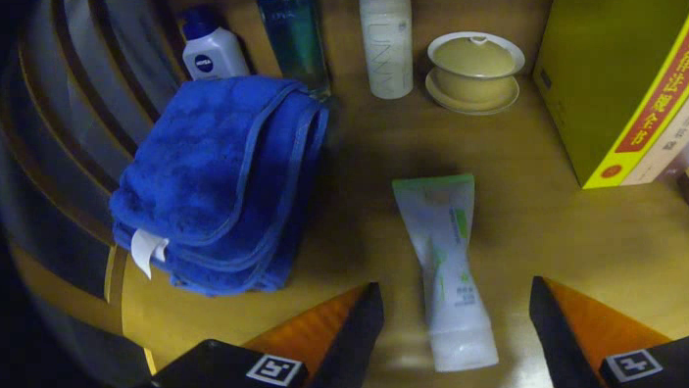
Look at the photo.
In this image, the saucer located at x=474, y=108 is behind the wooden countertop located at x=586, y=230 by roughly 7.1cm.
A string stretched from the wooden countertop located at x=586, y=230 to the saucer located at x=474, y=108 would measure 15.0cm.
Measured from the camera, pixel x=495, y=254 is 19.1cm away.
